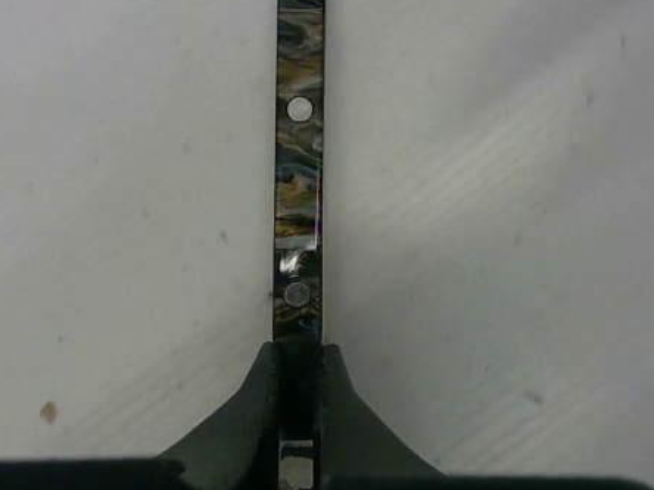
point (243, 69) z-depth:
15.5 centimeters
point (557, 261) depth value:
14.5 centimeters
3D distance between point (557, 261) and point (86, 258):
12.4 centimeters
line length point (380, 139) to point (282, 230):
3.6 centimeters
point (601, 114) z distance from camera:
14.6 centimeters
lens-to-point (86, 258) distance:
15.6 centimeters
